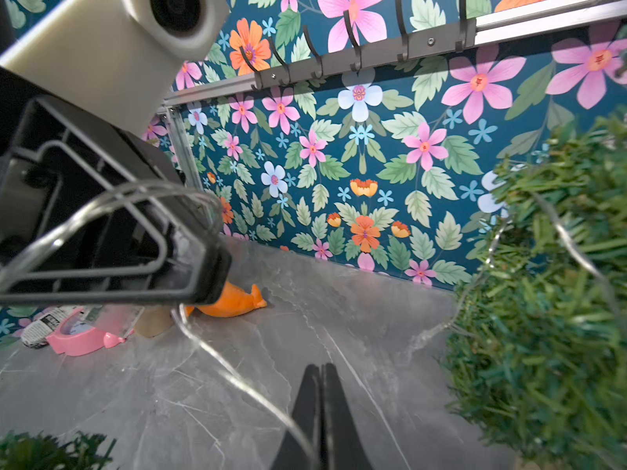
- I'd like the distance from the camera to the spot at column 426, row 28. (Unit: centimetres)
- about 36.1 centimetres
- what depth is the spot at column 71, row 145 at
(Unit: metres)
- about 0.073 metres
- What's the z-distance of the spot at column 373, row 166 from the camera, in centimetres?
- about 51.7 centimetres
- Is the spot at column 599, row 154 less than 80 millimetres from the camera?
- no
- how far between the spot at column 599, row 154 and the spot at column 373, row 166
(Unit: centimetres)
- about 42.4 centimetres
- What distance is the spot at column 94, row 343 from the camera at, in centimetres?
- about 49.4 centimetres
